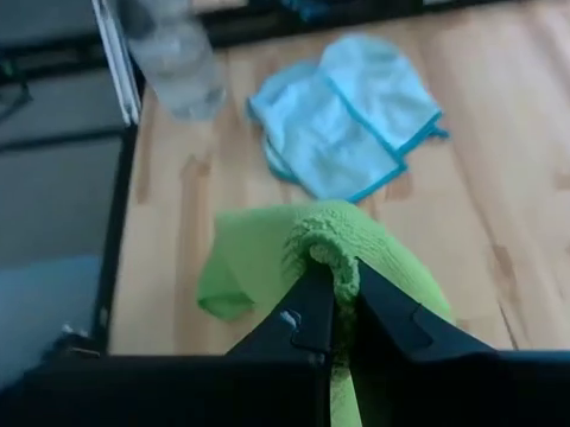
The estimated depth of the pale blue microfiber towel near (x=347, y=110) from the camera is 0.448 m.
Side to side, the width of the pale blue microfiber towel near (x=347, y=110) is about 0.207 m.
